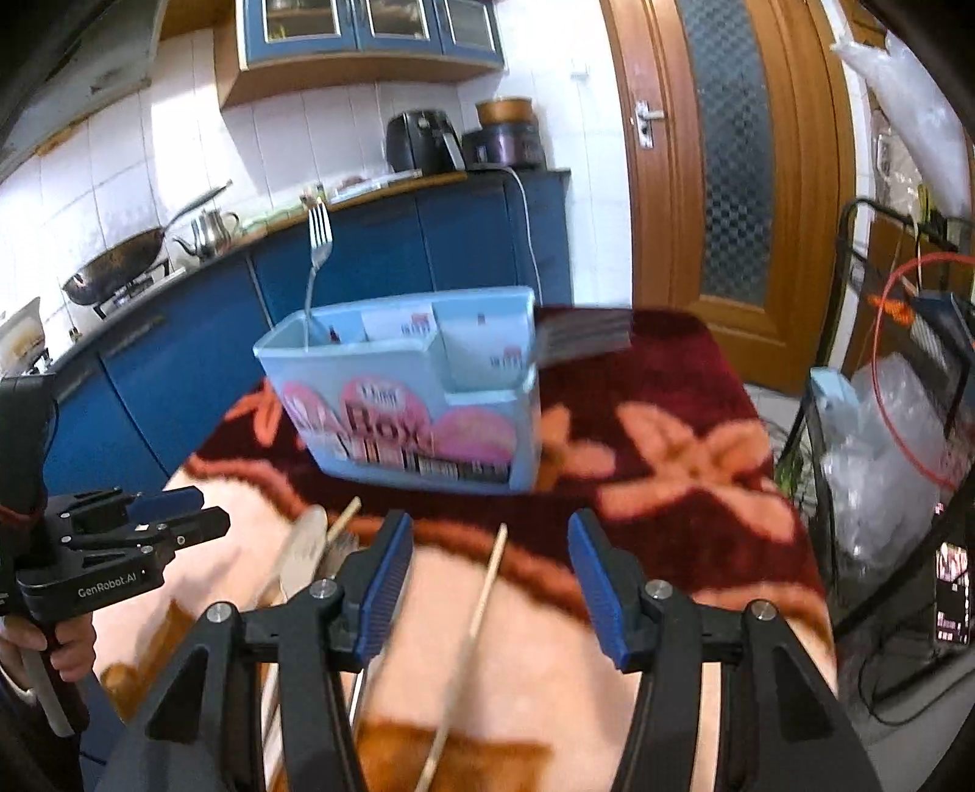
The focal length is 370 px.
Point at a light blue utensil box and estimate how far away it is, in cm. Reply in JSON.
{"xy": [434, 405], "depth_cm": 20.5}
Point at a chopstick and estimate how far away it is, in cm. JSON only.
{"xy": [455, 688], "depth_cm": 14.8}
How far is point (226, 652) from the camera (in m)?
0.05
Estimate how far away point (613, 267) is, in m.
1.40
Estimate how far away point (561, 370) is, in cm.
35.8
